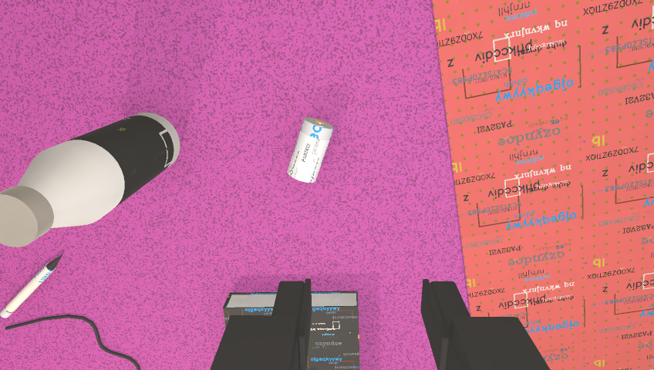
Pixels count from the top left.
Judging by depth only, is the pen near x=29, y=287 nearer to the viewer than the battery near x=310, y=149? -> Nope
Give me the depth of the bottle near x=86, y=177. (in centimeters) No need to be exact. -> Approx. 25 centimeters
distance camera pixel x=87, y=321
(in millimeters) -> Approx. 446 millimeters
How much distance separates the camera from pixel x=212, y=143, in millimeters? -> Approx. 379 millimeters
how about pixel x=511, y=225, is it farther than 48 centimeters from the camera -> Yep
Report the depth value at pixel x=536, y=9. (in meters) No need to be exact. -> Approx. 0.95 meters
